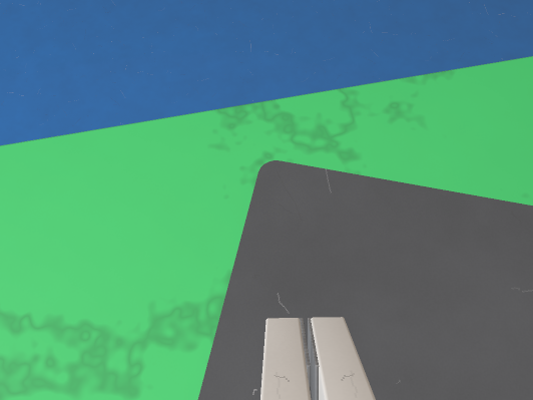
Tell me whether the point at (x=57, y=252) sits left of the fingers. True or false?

true

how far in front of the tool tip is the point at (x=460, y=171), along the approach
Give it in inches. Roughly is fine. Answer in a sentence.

Moving straight along its axis, the tool tip reaches the level of the point at (x=460, y=171) after 7in.

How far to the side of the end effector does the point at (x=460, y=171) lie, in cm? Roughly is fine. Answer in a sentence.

The TCP must translate sideways to align with the point at (x=460, y=171), by 9cm to the right.

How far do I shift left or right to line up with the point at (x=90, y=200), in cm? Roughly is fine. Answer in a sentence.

Compared with the fingertips, the point at (x=90, y=200) sits off to the side by 10cm to the left.

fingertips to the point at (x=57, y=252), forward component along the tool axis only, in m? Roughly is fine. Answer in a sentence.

Along the tool axis, the point at (x=57, y=252) sits beyond the tool tip by 0.14m.

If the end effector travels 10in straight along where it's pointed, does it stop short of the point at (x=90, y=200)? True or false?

false

